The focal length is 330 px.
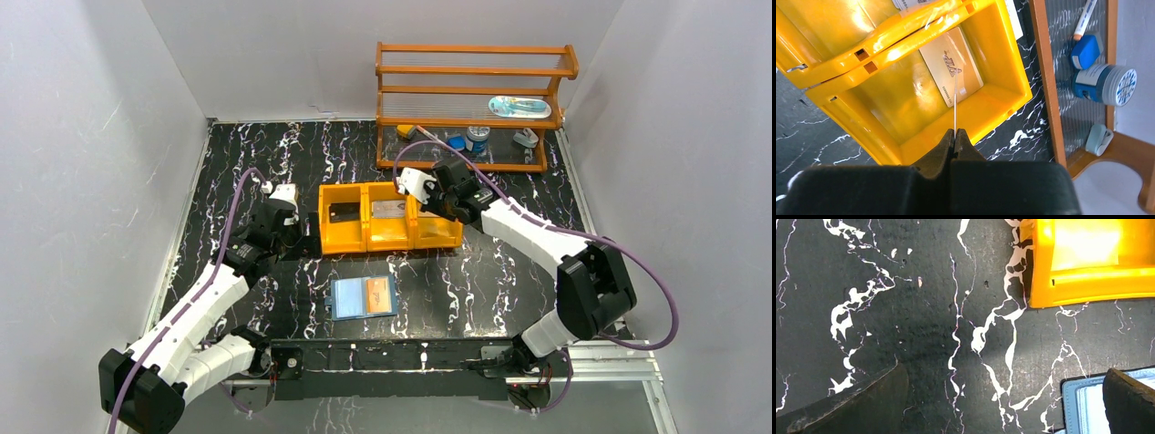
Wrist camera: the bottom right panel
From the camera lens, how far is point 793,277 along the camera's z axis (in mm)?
266

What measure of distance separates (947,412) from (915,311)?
0.086m

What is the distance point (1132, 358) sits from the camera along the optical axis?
26.5 cm

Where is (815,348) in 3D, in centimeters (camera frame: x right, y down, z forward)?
(-11.5, 1.7, 27.1)

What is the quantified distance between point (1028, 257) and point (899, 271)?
0.329 feet

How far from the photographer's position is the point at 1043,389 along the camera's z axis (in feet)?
0.885

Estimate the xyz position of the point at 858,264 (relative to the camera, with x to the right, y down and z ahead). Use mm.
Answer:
(-79, -47, 264)

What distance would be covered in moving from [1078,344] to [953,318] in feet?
0.342

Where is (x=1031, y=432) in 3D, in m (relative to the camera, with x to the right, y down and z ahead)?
(0.056, 0.089, 0.274)

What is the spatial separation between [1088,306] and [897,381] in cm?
18.0

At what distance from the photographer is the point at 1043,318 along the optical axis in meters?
0.264

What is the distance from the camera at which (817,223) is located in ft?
0.859

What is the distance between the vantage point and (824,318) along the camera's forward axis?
269 mm

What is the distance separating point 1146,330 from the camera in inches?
10.34

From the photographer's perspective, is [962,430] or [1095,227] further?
[962,430]

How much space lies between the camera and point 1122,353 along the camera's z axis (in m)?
0.265

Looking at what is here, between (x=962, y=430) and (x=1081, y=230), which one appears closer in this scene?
(x=1081, y=230)

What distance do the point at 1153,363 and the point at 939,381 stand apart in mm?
181

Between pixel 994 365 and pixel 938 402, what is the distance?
2.16 inches

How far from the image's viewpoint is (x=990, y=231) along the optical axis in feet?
0.848
